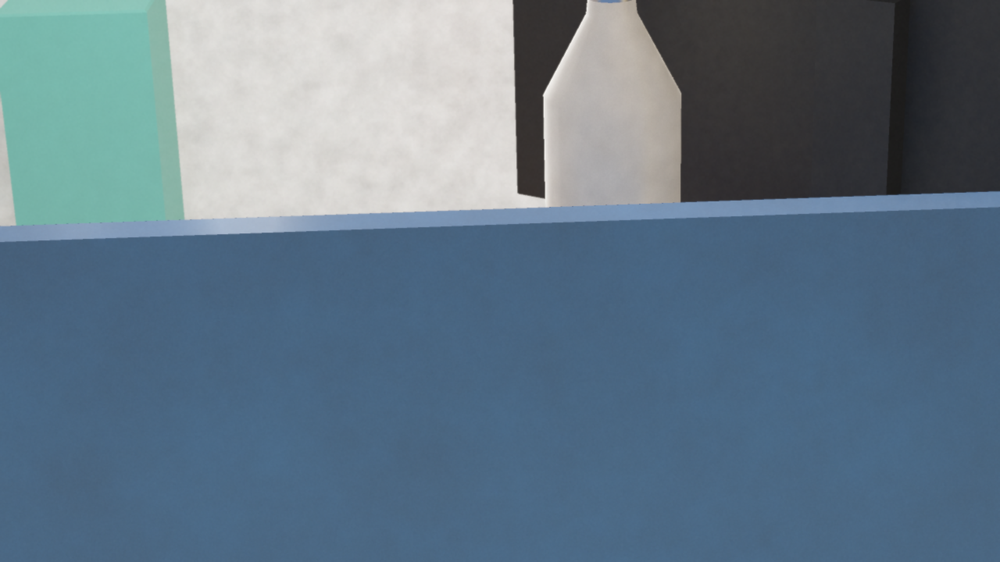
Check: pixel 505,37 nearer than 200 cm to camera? no
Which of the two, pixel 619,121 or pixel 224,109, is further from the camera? pixel 224,109
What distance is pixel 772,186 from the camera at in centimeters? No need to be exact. 138 cm
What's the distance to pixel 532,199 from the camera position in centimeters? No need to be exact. 401 cm
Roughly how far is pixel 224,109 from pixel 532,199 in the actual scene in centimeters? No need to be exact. 65 cm
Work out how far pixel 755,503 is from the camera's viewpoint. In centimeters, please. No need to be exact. 83 cm
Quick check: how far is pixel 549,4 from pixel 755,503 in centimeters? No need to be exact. 69 cm
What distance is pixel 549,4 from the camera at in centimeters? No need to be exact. 144 cm
